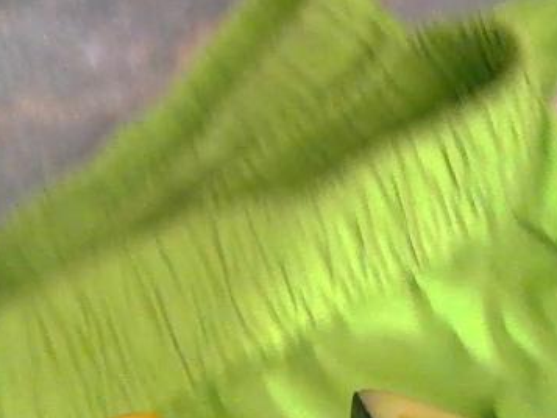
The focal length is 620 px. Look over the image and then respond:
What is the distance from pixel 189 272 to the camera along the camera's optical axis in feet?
0.531

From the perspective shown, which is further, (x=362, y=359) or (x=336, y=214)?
(x=362, y=359)

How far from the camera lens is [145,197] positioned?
0.618 feet

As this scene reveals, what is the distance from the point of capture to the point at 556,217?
0.700 ft

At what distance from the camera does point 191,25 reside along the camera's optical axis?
20.2 cm

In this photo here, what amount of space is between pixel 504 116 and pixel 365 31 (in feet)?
0.167

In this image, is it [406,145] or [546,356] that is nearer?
[406,145]

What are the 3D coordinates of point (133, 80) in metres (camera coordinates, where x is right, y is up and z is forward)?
(-0.048, 0.042, 0.199)

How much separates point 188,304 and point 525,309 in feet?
0.387

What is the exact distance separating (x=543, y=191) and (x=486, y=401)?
0.240ft

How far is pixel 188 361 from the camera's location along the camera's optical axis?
166 millimetres

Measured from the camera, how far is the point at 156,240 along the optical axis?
160mm

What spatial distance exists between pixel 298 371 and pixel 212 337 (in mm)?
31

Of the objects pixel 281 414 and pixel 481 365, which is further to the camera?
pixel 481 365

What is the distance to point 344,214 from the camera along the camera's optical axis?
0.164m

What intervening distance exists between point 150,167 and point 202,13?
0.182 feet

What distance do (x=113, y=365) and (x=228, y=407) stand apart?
0.125 ft

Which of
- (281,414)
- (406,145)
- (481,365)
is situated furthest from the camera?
(481,365)

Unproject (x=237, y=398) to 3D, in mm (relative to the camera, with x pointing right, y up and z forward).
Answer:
(-12, -55, 179)

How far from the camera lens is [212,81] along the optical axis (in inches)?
7.68

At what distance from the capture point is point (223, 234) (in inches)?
6.39

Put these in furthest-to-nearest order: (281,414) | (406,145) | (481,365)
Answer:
(481,365)
(281,414)
(406,145)

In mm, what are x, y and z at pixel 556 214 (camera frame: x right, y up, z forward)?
(95, -2, 213)
